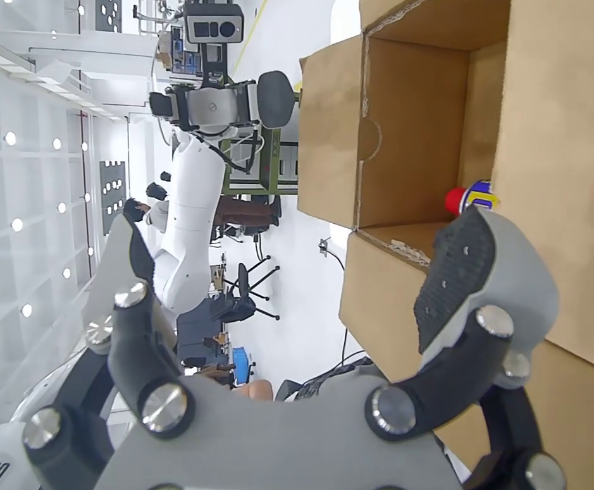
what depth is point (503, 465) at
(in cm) 7.0 cm
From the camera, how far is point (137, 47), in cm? 435.2 cm
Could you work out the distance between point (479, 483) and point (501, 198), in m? 0.158 m
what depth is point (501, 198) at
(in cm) 17.8 cm
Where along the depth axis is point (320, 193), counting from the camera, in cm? 44.4 cm
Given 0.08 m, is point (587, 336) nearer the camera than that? no
